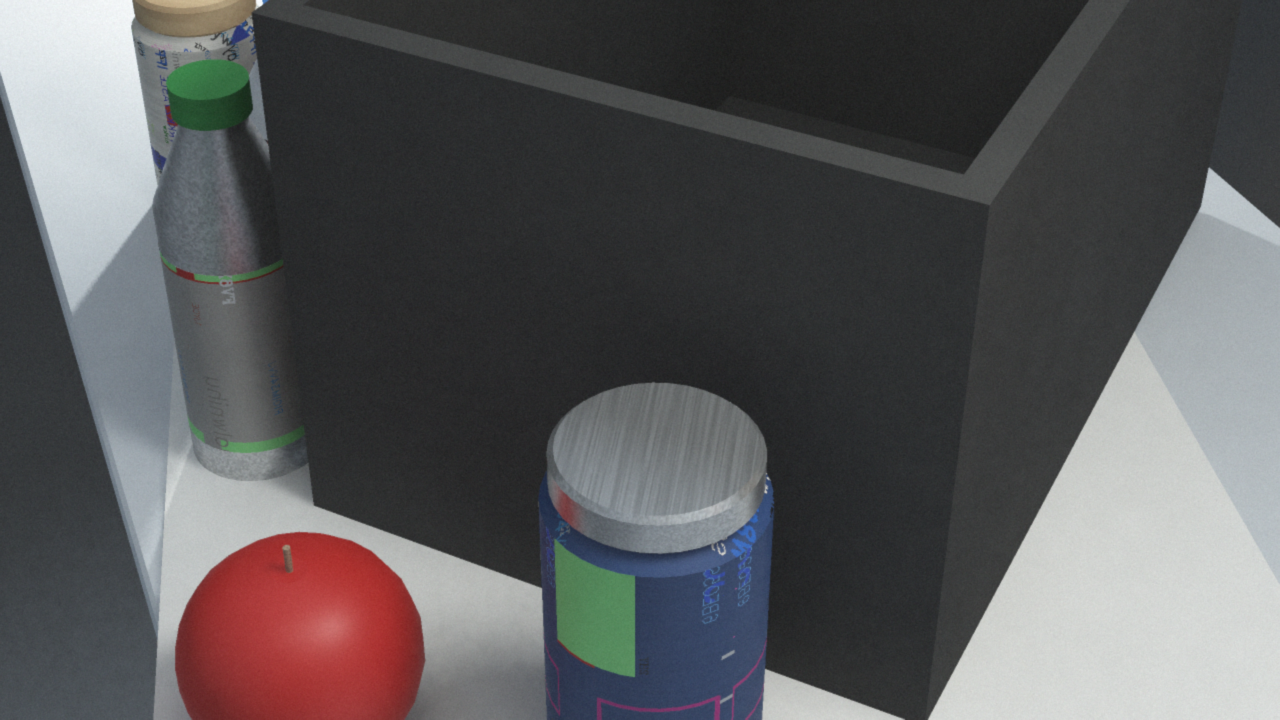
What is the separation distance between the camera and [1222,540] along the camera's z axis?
802 millimetres

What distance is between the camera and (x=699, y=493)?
1.979 ft

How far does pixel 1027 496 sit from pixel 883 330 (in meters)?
0.176

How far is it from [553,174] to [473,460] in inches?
5.54

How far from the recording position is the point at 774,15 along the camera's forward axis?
1032 mm

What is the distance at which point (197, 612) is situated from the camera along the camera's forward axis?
26.61 inches

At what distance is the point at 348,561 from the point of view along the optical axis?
68.4cm

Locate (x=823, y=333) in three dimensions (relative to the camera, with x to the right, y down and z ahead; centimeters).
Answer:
(5.8, -0.8, 64.6)

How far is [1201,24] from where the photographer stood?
842 mm

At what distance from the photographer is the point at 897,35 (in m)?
1.005

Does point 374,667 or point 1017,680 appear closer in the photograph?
point 374,667

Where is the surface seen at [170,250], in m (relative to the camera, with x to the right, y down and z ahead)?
(-0.177, -0.041, 0.770)

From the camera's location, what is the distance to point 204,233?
0.757 meters

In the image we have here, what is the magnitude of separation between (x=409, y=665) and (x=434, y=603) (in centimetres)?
9.1

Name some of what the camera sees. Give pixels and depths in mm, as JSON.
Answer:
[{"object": "bottle", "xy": [227, 279], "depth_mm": 769}]

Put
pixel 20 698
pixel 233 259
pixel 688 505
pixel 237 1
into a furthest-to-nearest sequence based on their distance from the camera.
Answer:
pixel 20 698 > pixel 237 1 > pixel 233 259 > pixel 688 505

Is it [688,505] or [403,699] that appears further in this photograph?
[403,699]

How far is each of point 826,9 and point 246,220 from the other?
0.372 m
